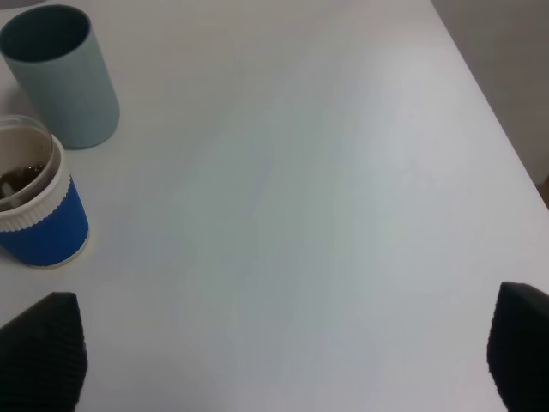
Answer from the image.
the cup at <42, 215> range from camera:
331 mm.
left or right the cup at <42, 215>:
Left.
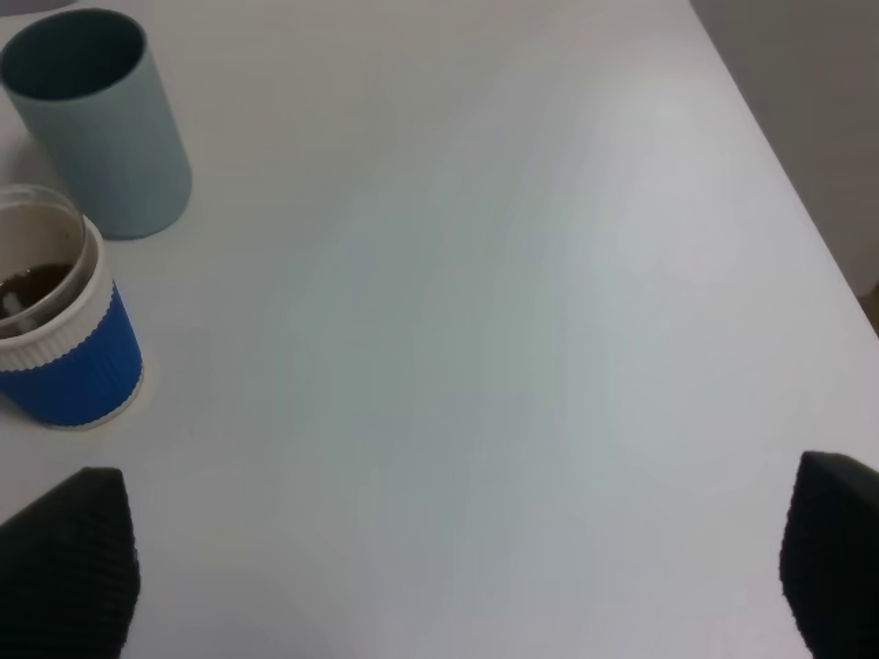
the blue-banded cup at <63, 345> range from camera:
329 mm.
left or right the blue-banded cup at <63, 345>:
Left.
